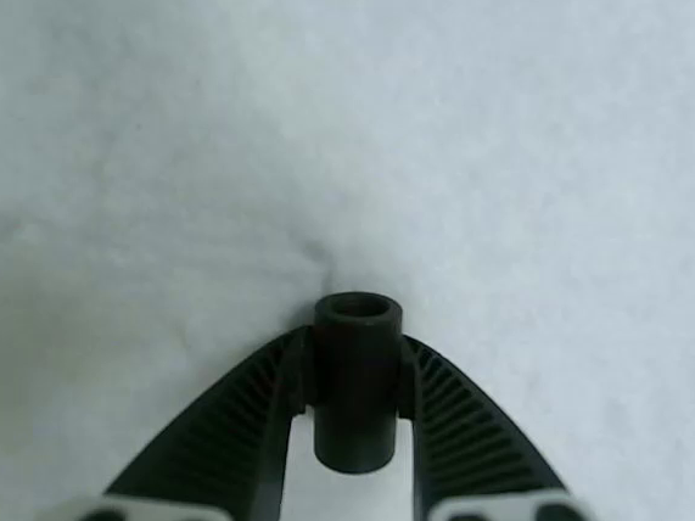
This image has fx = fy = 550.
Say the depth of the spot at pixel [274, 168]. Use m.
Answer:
0.144
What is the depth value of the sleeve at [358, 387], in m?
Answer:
0.126
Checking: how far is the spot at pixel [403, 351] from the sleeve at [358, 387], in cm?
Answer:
1.4
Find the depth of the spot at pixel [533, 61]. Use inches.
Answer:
5.8
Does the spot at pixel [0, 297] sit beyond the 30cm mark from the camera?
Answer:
No
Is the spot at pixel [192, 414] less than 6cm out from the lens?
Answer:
No
